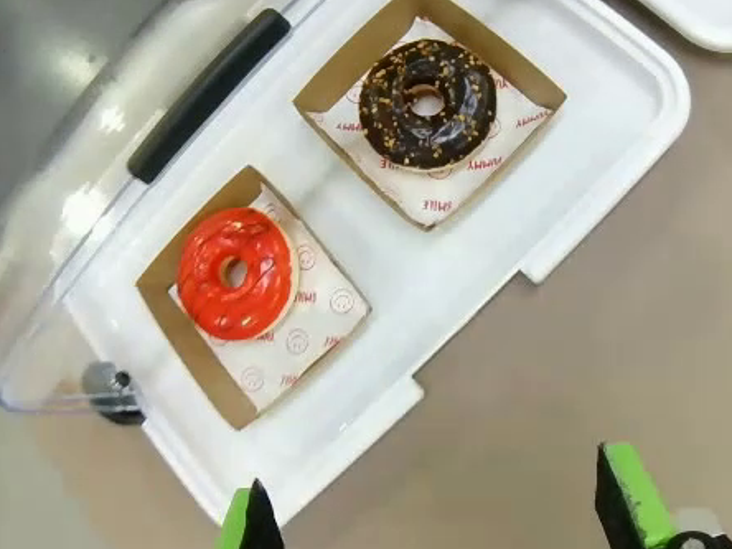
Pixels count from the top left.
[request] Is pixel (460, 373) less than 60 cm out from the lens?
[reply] yes
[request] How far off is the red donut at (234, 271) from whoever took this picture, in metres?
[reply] 0.390 m
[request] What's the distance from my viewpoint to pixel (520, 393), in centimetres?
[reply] 38.3 cm
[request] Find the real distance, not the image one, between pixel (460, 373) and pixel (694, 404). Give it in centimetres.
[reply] 17.1 cm
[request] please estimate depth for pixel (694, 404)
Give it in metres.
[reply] 0.370 m
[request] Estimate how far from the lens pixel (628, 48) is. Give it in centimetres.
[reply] 40.0 cm
